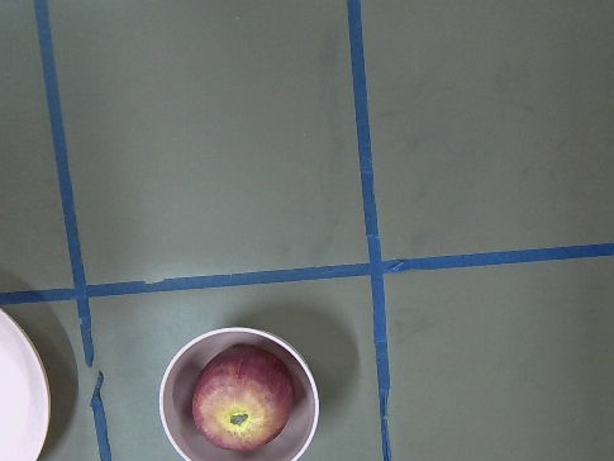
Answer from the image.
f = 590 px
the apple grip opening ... 7 cm
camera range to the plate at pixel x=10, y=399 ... 49 cm
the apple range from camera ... 43 cm
